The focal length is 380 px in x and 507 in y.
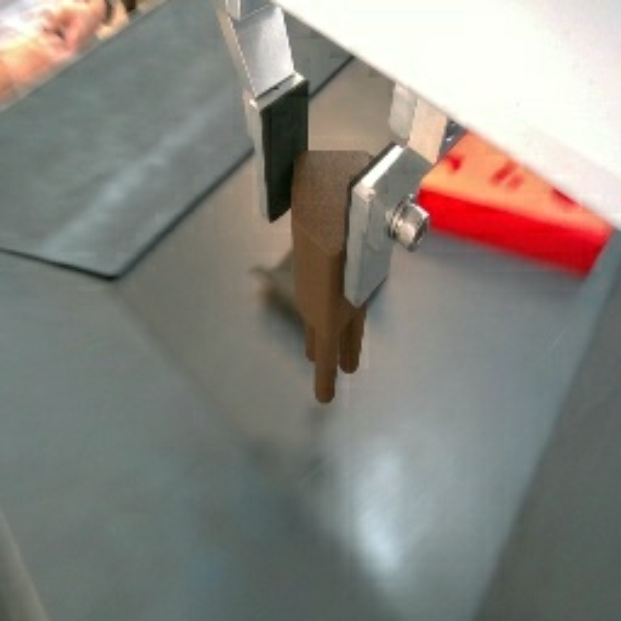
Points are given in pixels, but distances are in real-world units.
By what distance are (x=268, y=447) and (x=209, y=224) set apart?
0.907ft

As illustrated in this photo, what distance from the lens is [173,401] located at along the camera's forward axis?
383 mm

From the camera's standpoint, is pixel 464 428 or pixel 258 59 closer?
pixel 258 59

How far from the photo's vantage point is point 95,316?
43.8cm

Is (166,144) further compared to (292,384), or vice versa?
(166,144)

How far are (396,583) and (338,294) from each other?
25.9 cm

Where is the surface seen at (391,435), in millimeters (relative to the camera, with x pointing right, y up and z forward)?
(88, -94, 378)

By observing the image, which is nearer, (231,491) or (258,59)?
(258,59)

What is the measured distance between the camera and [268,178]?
0.144 metres

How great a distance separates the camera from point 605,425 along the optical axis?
31.9cm

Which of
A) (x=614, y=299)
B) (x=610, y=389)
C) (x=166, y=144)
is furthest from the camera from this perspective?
(x=166, y=144)

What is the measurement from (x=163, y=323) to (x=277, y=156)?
0.379 meters

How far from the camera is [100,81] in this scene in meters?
0.522

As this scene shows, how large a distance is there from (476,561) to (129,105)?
23.25 inches

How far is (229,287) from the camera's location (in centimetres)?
49.2

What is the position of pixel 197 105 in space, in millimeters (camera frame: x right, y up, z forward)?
(-162, 236, 578)

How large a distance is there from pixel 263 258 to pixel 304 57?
12.94 inches

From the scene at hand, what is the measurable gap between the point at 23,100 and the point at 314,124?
409 mm

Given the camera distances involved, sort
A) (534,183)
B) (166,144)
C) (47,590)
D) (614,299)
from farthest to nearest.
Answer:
(166,144)
(534,183)
(614,299)
(47,590)

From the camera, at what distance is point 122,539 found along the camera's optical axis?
25.3 cm

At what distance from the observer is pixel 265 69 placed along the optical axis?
0.414 ft

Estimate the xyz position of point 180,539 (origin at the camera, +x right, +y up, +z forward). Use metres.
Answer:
(-0.089, -0.124, 0.272)

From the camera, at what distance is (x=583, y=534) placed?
27.6 cm
